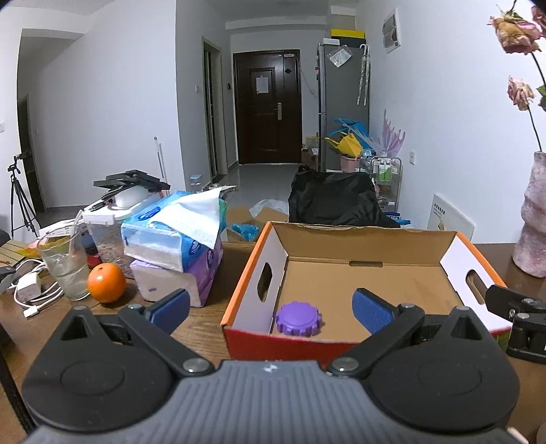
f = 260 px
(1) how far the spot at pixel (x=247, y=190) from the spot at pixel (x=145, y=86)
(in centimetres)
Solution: 175.3
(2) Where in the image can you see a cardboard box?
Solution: (x=361, y=247)
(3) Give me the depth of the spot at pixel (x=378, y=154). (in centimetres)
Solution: 193.7
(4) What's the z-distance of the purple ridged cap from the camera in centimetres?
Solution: 27.5
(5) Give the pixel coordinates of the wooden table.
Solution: (x=201, y=324)
